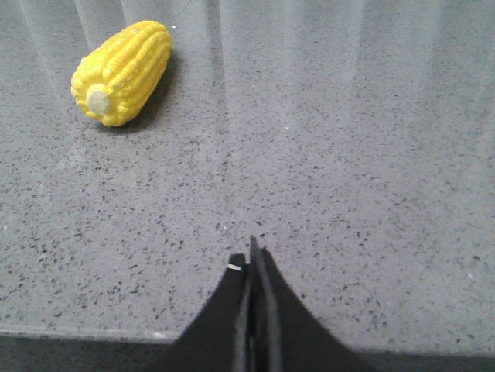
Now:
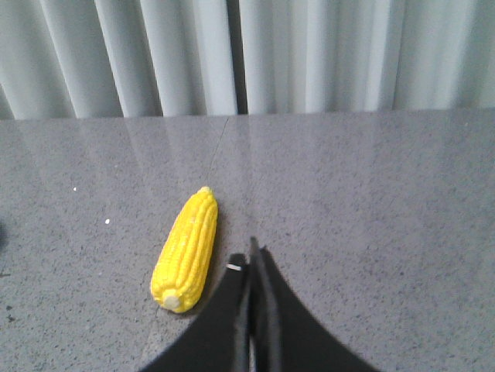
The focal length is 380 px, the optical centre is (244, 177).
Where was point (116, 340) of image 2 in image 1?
[25, 154]
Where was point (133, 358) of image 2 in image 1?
[44, 168]
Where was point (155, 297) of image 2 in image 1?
[77, 102]
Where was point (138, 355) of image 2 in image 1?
[52, 165]
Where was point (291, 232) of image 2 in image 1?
[262, 70]
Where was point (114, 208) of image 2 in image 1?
[45, 55]
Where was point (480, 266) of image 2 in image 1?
[490, 88]
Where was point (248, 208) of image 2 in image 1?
[212, 55]
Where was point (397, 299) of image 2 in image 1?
[390, 114]
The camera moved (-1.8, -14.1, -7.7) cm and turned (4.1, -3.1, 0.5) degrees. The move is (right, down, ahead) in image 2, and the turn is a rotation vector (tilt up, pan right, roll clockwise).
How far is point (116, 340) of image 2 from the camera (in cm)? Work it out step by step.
In image 1: (25, 154)
Lens distortion: small
With the camera's turn undone = (25, 154) rotated by (-4.1, 3.1, -0.5) degrees = (52, 183)
Disparity in y = 183 − 340 = -157 px
Pixels from centre = 183 − 177 = 6 px
Depth = (focal length × move down − pixels from centre × move ahead) ÷ disparity = (380 × (-14.1) − 6 × (-7.7)) ÷ (-157) = (-5358 − (-46.2)) ÷ (-157) = -5311.8 ÷ (-157) = 33.8 cm
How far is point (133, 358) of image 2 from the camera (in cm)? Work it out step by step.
In image 1: (44, 168)
Lens distortion: small
With the camera's turn undone = (44, 168) rotated by (-4.1, 3.1, -0.5) degrees = (69, 197)
Disparity in y = 197 − 358 = -161 px
Pixels from centre = 197 − 177 = 20 px
Depth = (focal length × move down − pixels from centre × move ahead) ÷ disparity = (380 × (-14.1) − 20 × (-7.7)) ÷ (-161) = (-5358 − (-154)) ÷ (-161) = -5204 ÷ (-161) = 32.3 cm
